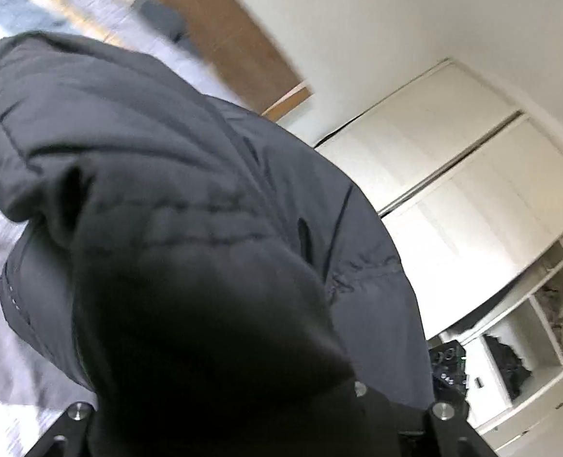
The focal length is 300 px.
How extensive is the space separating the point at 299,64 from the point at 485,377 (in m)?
2.034

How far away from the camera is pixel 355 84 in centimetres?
184.3

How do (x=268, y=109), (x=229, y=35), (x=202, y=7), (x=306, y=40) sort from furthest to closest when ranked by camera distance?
(x=268, y=109), (x=306, y=40), (x=229, y=35), (x=202, y=7)

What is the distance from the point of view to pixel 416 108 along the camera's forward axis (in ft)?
6.075

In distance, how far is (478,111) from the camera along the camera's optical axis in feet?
5.254

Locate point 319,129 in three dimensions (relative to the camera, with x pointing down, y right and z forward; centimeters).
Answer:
(-71.0, 27.4, 205.4)

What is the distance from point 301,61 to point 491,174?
1311mm

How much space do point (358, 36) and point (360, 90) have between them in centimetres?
42.2

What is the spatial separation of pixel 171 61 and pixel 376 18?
51.73 inches

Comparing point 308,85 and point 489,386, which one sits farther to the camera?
point 308,85

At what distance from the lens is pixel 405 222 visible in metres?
1.629

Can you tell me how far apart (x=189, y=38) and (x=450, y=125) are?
1.648 metres

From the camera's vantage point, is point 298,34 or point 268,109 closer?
point 298,34

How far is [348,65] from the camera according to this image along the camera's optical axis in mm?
1708

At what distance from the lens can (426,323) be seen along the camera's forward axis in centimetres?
136.8

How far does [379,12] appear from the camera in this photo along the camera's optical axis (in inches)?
56.62

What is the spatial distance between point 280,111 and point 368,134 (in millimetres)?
654

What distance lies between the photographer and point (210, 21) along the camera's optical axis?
3.883ft

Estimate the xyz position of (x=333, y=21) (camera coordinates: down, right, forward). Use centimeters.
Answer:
(-122.7, 31.8, 142.6)

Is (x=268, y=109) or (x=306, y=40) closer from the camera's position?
(x=306, y=40)

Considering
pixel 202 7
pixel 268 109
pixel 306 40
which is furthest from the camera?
pixel 268 109

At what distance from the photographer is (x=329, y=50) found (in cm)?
157.9

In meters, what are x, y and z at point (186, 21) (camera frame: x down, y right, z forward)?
(-1.016, -0.435, 1.134)
